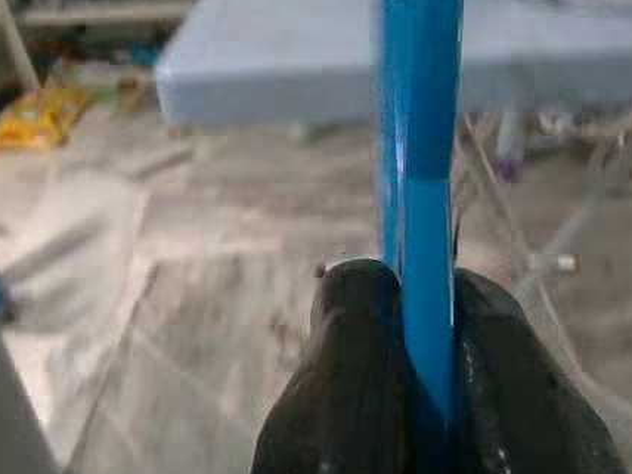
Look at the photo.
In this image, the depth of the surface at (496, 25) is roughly 0.479m.
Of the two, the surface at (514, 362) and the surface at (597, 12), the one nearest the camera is the surface at (514, 362).
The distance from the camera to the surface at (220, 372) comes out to 1.175m.
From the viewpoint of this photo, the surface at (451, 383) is 0.068m away.
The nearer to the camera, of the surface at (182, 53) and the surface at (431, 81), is the surface at (431, 81).
